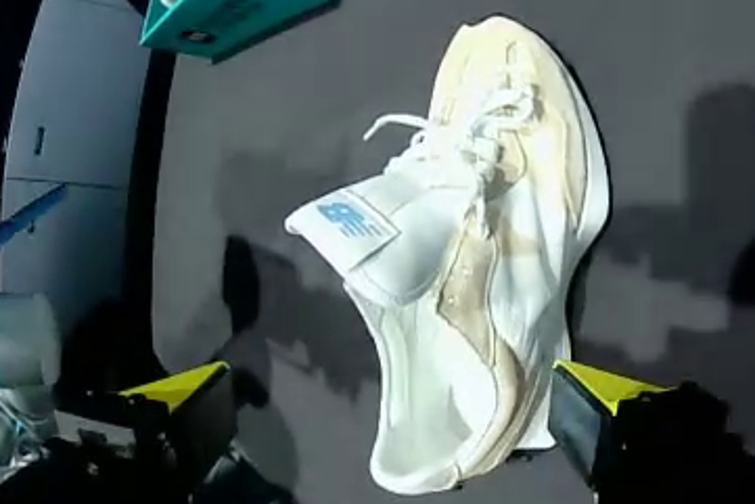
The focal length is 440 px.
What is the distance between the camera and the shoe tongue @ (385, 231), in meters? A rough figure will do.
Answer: 0.18 m
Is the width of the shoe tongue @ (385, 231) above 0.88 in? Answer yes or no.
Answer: yes
